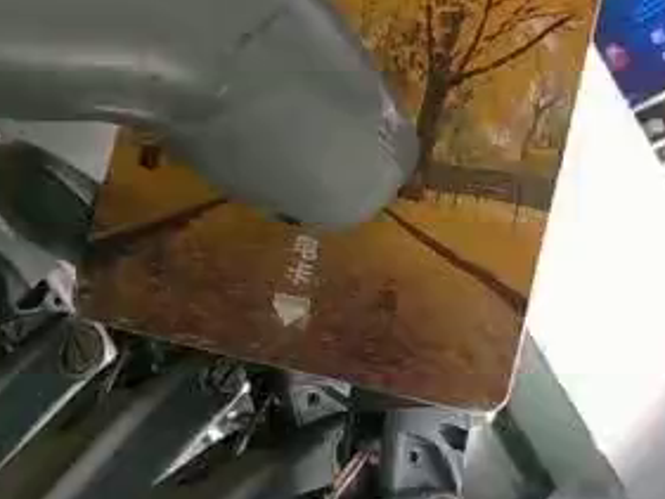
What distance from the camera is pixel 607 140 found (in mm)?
3952

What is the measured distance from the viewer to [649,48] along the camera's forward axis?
29.741ft

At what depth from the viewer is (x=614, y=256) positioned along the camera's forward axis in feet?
12.574

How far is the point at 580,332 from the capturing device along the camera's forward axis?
3.664 meters

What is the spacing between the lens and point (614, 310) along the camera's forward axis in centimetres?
377.1

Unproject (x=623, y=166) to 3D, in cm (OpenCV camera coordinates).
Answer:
(114.0, -32.2, 397.4)

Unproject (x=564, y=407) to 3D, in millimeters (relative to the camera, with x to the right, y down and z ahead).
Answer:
(839, 573, 3634)

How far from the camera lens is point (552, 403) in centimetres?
367.2

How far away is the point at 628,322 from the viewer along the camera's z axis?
12.462 feet

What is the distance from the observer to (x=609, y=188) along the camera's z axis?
390.4cm

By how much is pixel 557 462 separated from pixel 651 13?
242.05 inches

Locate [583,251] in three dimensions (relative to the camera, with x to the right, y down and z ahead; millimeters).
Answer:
(930, 11, 3752)

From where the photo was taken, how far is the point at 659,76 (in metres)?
9.116
